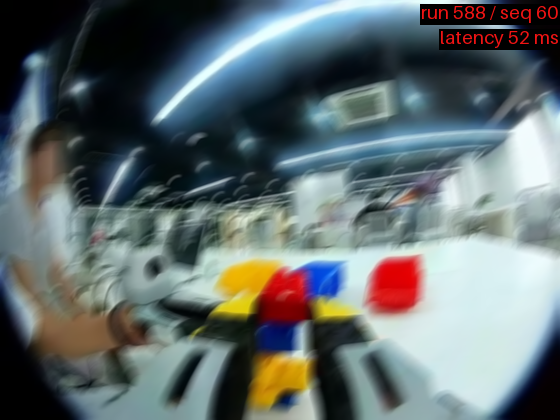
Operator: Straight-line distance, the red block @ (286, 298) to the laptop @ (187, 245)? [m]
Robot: roughly 0.787 m
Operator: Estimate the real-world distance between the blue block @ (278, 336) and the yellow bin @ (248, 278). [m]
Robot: roughly 0.403 m
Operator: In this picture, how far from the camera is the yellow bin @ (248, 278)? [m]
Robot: roughly 0.483 m
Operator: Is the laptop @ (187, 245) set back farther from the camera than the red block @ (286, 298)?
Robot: yes
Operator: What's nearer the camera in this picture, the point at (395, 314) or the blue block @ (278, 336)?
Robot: the blue block @ (278, 336)
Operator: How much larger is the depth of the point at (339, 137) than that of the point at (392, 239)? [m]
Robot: roughly 1.090 m
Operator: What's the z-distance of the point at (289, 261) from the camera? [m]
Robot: roughly 0.990 m
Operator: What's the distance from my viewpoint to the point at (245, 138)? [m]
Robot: roughly 3.310 m
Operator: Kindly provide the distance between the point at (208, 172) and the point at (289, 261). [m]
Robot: roughly 4.352 m
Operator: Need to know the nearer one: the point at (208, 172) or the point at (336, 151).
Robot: the point at (336, 151)
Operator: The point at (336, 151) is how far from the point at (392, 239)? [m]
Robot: roughly 2.422 m
